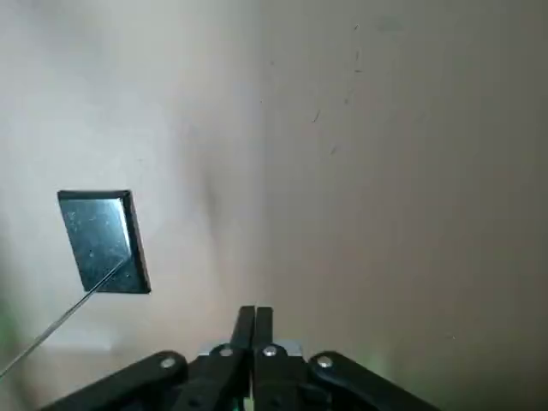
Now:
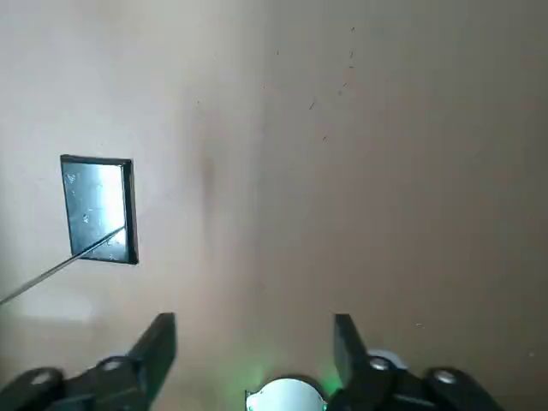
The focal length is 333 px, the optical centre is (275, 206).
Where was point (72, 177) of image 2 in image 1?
[72, 214]
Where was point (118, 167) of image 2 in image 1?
[117, 200]
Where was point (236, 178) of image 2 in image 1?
[241, 201]
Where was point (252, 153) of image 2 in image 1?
[254, 174]
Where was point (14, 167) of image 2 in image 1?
[13, 207]
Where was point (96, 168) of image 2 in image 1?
[95, 202]
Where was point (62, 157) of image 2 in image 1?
[59, 194]
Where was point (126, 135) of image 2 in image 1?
[120, 166]
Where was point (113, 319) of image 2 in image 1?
[135, 345]
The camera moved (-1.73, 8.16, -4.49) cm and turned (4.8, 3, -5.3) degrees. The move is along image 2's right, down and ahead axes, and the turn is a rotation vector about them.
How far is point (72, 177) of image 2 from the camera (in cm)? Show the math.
Match in image 1: (72, 214)
Lens distortion: small
Without the rotation = (72, 214) rotated by (-4.8, -3, 5.3) degrees = (45, 222)
Disparity in y = 222 - 177 = 45 px
Pixels from centre = 222 - 206 = 16 px
Depth = (focal length × move down - pixels from centre × move ahead) / disparity = (333 × 8.16 - 16 × (-4.49)) / 45 = (2717.28 - (-71.84)) / 45 = 2789.12 / 45 = 62.0 cm
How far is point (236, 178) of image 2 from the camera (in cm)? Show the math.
Match in image 1: (241, 201)
Lens distortion: small
Without the rotation = (241, 201) rotated by (-4.8, -3, 5.3) degrees = (223, 225)
Disparity in y = 225 - 178 = 47 px
Pixels from centre = 225 - 206 = 19 px
Depth = (focal length × move down - pixels from centre × move ahead) / disparity = (333 × 8.16 - 19 × (-4.49)) / 47 = (2717.28 - (-85.31)) / 47 = 2802.59 / 47 = 59.6 cm
